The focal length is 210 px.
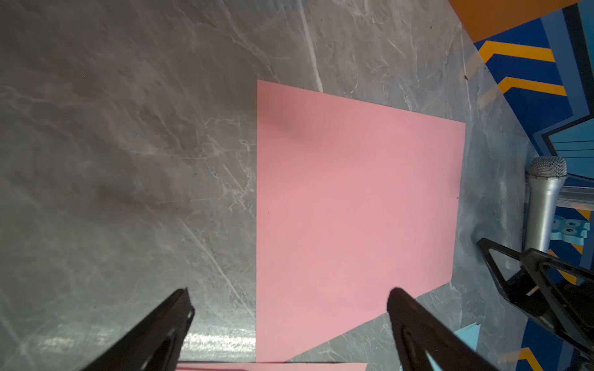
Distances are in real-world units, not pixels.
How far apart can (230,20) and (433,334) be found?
180 mm

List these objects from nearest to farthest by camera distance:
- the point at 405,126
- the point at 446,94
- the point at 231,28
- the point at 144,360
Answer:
the point at 144,360 < the point at 231,28 < the point at 405,126 < the point at 446,94

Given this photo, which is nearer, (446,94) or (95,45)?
(95,45)

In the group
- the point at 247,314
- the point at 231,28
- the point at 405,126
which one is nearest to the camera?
the point at 231,28

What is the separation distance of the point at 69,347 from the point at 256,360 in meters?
0.116

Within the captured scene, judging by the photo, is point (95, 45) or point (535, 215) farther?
point (535, 215)

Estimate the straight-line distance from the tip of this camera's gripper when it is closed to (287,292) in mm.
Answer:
83

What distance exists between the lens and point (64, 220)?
0.104 meters

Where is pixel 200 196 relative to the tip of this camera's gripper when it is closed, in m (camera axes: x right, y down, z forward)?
(-0.058, -0.042, 0.038)

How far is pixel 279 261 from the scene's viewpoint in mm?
165

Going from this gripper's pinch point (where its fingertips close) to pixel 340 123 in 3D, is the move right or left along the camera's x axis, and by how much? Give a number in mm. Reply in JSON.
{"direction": "right", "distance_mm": 44}

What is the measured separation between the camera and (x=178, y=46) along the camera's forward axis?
0.120 m

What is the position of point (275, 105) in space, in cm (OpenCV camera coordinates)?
(-1.1, -5.2, 15.1)

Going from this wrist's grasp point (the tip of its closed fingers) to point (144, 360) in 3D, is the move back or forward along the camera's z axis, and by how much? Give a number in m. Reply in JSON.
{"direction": "back", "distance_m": 0.029}

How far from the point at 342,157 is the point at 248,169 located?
8.6cm

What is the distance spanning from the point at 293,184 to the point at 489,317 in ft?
1.615

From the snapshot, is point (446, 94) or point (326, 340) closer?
point (326, 340)

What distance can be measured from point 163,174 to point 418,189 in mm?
256

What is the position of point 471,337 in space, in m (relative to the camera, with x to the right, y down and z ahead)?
(0.308, 0.249, 0.354)

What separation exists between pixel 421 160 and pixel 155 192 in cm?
26.4

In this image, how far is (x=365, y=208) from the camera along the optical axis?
8.09 inches

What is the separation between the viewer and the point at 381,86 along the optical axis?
7.90 inches

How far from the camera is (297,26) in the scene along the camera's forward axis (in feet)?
0.504

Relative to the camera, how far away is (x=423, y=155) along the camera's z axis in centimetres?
24.4

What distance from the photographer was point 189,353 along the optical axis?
139 mm

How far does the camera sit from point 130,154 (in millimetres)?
114

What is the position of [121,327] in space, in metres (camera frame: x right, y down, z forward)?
(-0.097, 0.079, 0.120)
